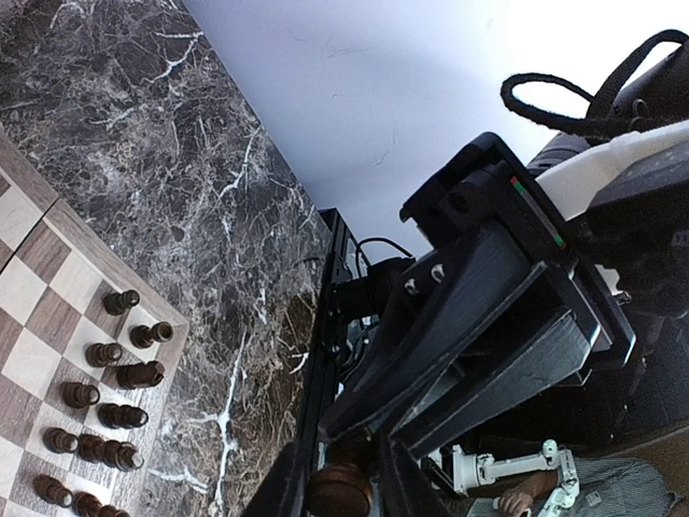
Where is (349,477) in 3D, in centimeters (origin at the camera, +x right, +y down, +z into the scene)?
(0.3, 5.0, 7.6)

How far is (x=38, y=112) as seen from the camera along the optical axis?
204mm

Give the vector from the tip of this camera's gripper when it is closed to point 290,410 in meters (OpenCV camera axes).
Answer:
(-0.055, 0.120, 0.310)

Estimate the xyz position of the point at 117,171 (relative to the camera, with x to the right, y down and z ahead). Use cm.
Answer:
(-18.7, -7.6, 27.4)

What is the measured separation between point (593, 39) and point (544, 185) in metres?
0.599

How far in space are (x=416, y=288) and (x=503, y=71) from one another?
21.67 inches

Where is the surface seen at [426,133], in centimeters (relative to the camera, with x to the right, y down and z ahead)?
(16.0, -22.2, 60.8)

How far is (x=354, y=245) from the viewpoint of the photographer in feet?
2.479

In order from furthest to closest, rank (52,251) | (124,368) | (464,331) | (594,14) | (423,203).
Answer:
(594,14), (124,368), (52,251), (423,203), (464,331)

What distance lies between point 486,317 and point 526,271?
19mm

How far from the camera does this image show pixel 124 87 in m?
0.295

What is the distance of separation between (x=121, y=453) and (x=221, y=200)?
0.306 m

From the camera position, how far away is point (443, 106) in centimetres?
57.2

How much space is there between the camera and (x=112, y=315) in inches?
8.40

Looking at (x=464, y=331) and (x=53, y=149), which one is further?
(x=53, y=149)

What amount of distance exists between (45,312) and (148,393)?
0.295 feet

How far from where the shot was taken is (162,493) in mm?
219

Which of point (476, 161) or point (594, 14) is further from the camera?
point (594, 14)

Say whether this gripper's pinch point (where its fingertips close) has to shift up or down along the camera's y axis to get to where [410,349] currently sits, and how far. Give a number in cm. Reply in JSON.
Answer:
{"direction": "up", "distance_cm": 2.9}

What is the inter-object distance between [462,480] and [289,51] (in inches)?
46.09

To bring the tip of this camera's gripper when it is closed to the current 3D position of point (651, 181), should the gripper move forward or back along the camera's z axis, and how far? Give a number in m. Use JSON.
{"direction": "back", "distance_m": 0.038}

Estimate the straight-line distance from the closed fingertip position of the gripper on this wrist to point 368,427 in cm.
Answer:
1.1

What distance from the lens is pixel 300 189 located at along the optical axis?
60.8cm

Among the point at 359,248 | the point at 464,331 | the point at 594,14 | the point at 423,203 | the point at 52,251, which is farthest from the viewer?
the point at 359,248

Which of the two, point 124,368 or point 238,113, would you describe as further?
point 238,113

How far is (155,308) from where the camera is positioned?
25.0cm

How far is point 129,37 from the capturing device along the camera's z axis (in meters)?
0.309
